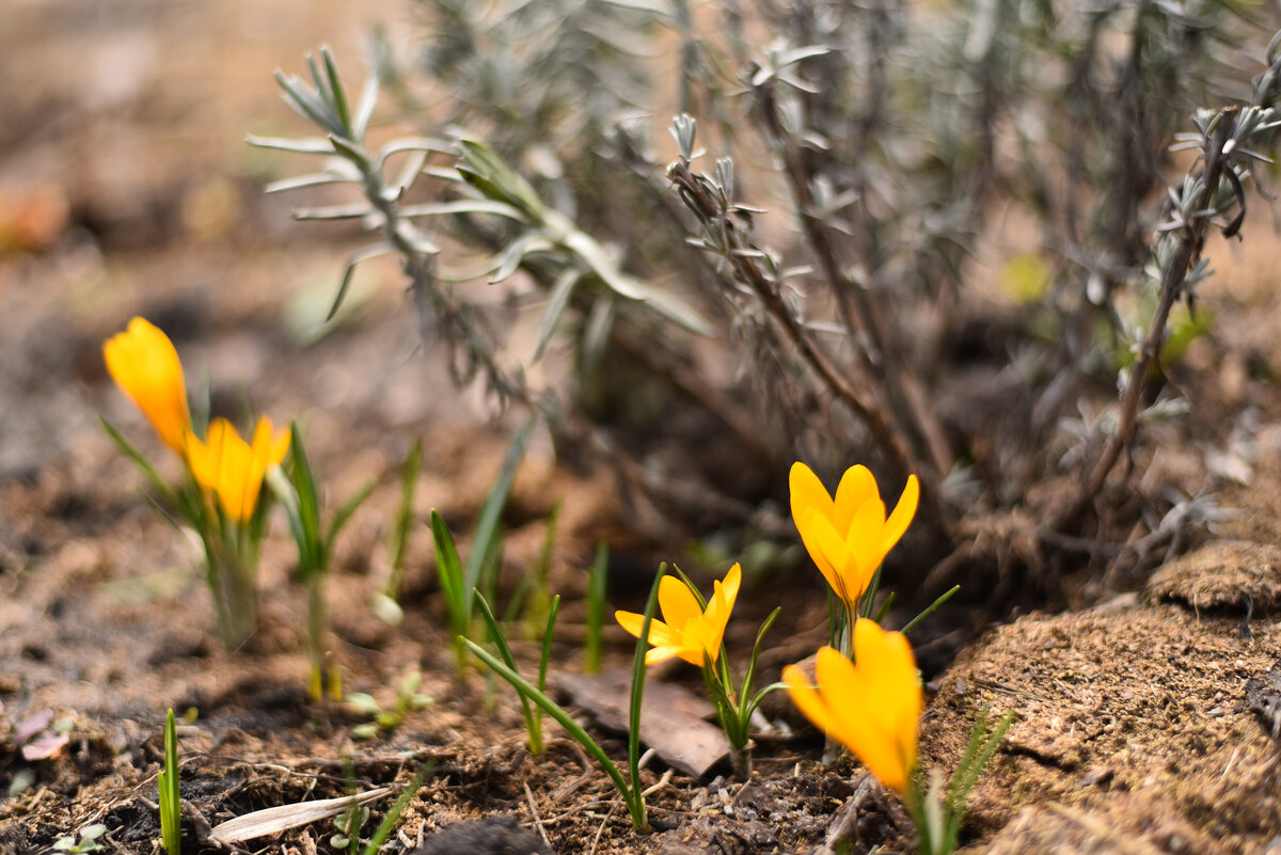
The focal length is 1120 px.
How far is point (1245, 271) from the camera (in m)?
0.46
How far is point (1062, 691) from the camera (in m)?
0.28
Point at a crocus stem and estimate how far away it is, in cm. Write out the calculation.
Position in the image: (315, 634)
Edge pixels: (315, 571), (315, 701)
Size in pixels = 701 − 571 = 130 px
Physical size ≈ 4.1 cm
Distance = focal length × physical size ÷ size in pixels = 1120 × 4.1 ÷ 130 = 35.3 cm
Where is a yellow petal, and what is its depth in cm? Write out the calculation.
Position in the image: (889, 701)
Edge pixels: (872, 621), (899, 791)
Size in pixels = √((899 − 872)² + (791 − 621)²) = 172 px
Physical size ≈ 3.4 cm
Distance = focal length × physical size ÷ size in pixels = 1120 × 3.4 ÷ 172 = 22.1 cm
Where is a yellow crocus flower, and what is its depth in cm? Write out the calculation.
Position in the image: (866, 701)
Edge pixels: (834, 648), (905, 796)
Size in pixels = √((905 − 834)² + (796 − 648)²) = 164 px
Physical size ≈ 3.3 cm
Distance = focal length × physical size ÷ size in pixels = 1120 × 3.3 ÷ 164 = 22.5 cm
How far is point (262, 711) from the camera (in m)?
0.34
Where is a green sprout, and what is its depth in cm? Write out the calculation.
Position in the image: (314, 553)
Edge pixels: (296, 423), (329, 696)
Size in pixels = √((329 − 296)² + (696 − 423)²) = 275 px
Physical size ≈ 8.6 cm
Distance = focal length × physical size ÷ size in pixels = 1120 × 8.6 ÷ 275 = 35.0 cm
